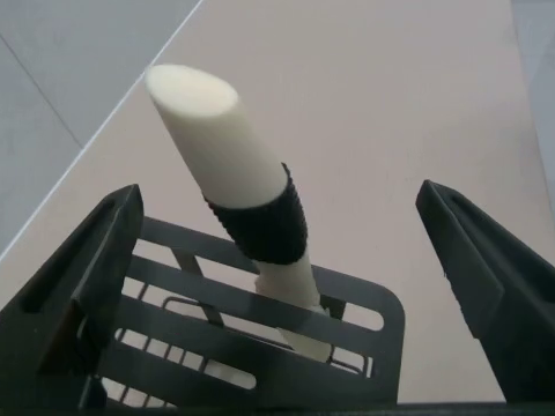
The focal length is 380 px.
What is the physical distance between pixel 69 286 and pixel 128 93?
633 millimetres

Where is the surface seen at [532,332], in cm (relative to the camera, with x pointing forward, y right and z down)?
(7.9, 5.2, 2.5)

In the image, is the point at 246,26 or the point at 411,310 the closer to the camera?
the point at 411,310

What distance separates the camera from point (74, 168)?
1.771 feet

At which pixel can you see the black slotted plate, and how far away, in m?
(354, 294), 0.147 m

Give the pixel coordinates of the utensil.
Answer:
(221,139)

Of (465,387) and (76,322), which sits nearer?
(76,322)

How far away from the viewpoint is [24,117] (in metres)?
0.458

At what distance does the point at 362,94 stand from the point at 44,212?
47.2cm

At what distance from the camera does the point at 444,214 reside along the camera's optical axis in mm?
113

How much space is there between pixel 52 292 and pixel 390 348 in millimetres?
103

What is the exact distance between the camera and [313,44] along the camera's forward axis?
2.145ft

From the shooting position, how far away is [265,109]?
1.831 ft

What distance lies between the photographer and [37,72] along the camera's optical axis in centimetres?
46.7

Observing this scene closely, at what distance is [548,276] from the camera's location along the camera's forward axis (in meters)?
0.087

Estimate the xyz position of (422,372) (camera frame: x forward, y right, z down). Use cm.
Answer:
(30.0, 11.4, 13.0)

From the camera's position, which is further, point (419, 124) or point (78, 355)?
point (419, 124)

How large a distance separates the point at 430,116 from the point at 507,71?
13.7 cm

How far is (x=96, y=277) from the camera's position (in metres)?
0.087
